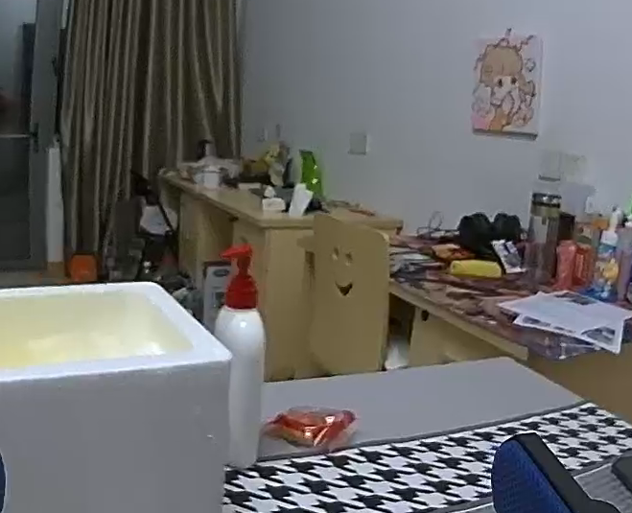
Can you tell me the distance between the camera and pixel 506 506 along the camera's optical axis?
102 mm

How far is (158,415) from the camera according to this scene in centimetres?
33.2

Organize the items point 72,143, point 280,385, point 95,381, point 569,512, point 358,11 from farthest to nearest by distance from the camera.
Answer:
point 72,143
point 358,11
point 280,385
point 95,381
point 569,512

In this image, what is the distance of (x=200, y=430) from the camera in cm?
35.0

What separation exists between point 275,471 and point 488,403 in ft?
1.005

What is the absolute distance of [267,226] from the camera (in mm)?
2020

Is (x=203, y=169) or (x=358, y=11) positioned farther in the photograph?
(x=203, y=169)

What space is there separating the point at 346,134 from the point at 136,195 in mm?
1425

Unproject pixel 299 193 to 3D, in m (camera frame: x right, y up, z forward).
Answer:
(-0.058, 0.231, 2.160)

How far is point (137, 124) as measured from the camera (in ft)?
12.177

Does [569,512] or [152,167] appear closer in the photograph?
[569,512]

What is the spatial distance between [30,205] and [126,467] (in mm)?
3839

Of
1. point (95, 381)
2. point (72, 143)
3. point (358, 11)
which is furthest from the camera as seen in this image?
point (72, 143)

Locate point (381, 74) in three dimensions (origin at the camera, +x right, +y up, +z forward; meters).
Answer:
(0.280, 0.749, 2.356)

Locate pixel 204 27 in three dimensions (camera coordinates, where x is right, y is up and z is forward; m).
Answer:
(-0.730, 1.571, 3.773)

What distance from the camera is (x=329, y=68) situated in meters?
2.767

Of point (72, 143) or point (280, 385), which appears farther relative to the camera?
point (72, 143)

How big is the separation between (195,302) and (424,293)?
172.7 centimetres

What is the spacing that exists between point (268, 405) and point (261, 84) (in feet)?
10.483

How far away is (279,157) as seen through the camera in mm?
3135

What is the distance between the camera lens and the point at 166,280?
8.954 feet

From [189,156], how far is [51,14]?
1.393m

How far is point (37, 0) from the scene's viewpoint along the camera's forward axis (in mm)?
3402
